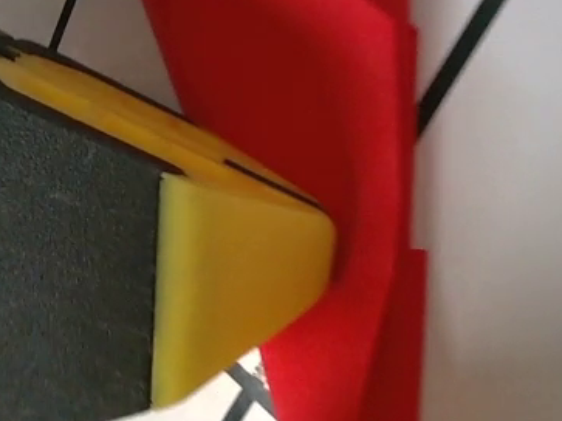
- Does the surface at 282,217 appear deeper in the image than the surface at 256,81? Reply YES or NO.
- NO
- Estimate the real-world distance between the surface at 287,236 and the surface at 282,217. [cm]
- Roughly 0.4 cm
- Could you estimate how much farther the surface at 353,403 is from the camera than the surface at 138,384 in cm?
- Roughly 3.0 cm
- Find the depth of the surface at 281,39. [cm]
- Roughly 12.5 cm
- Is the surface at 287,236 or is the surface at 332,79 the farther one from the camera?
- The surface at 332,79
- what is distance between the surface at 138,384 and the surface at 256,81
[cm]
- Roughly 7.0 cm
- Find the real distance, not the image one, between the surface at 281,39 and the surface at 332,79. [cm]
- Roughly 1.5 cm
